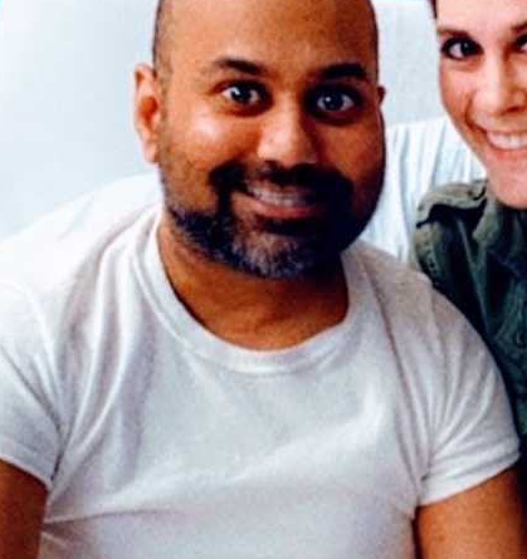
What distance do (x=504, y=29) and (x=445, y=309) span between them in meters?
0.23

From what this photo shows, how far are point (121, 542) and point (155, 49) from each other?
1.19 feet

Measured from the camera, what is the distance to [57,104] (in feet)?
5.58

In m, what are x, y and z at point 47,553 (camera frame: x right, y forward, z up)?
(-0.16, 1.13, -0.20)

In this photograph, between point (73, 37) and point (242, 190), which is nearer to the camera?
point (242, 190)

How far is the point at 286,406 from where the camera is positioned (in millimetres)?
1108

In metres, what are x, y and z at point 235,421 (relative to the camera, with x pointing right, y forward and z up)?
(-0.02, 1.10, -0.10)

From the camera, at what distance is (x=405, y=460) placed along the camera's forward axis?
1127 mm

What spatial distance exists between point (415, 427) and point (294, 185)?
0.70 feet

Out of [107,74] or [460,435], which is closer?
[460,435]

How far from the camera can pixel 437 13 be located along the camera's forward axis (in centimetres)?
118

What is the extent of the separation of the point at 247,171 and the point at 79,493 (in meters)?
0.26

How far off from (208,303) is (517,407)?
269 mm

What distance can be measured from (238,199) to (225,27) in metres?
0.12

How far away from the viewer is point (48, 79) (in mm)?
1702

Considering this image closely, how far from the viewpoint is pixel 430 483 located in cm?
114

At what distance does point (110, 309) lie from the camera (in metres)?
1.11

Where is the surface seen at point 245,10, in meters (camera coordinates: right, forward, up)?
(-0.01, 1.06, 0.19)

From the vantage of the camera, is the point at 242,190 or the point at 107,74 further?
the point at 107,74

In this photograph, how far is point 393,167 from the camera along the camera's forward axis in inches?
59.7

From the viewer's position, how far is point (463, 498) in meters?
1.13
